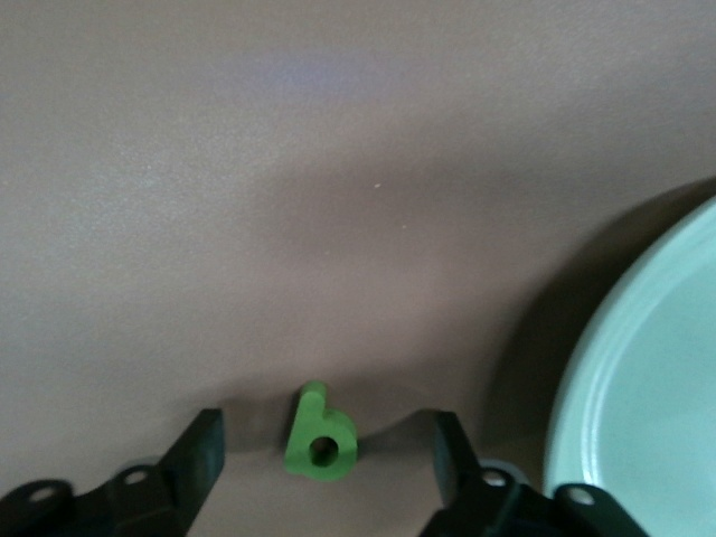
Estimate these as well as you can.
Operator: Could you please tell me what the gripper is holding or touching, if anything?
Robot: Nothing yet
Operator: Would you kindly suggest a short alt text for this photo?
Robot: Gripper above a green letter-shaped piece beside a pale round dish
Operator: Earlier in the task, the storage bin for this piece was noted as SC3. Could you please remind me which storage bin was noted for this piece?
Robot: SC3
Operator: Find the distance between the green plate at x=649, y=403 and point x=575, y=272.
Robot: roughly 53 millimeters
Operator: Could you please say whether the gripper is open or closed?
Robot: The gripper is open, with a wide gap between its two black fingers.
